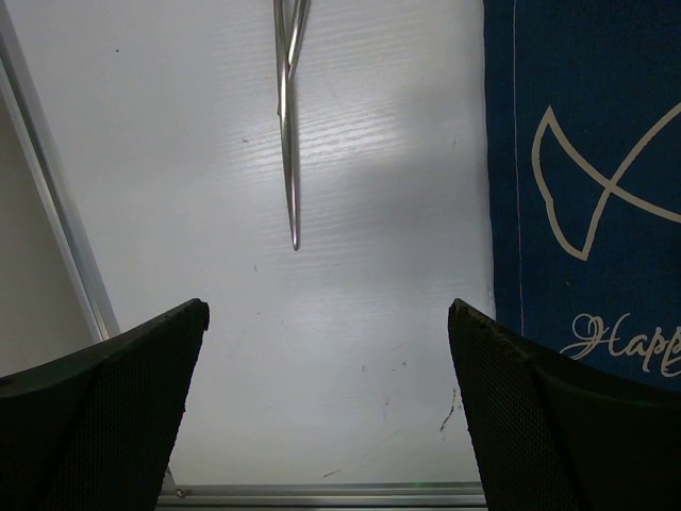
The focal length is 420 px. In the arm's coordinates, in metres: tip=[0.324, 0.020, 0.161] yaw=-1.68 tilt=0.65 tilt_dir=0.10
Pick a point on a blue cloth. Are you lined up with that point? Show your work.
Blue cloth: pixel (582, 75)
Going straight down, the gripper lands at: (366, 230)
Offset right in the picture ≈ 0.124 m
Offset up in the picture ≈ 0.097 m
Picture right, in the arm's axes = (cos(yaw), sin(yaw)) = (cos(-1.68), sin(-1.68)) = (-0.109, -0.994)
Picture up, in the arm's axes = (-sin(yaw), cos(yaw)) = (0.994, -0.109)
Move = offset right · picture right + offset up · picture up = 0.124 · (-0.109, -0.994) + 0.097 · (0.994, -0.109) = (0.083, -0.134) m
Target = tip + move = (0.324, 0.020) + (0.083, -0.134) = (0.407, -0.114) m
Length of the move = √(0.083² + (-0.134)²) = 0.158 m
Lined up (within 0.02 m)? 0.158 ≥ 0.02, so no
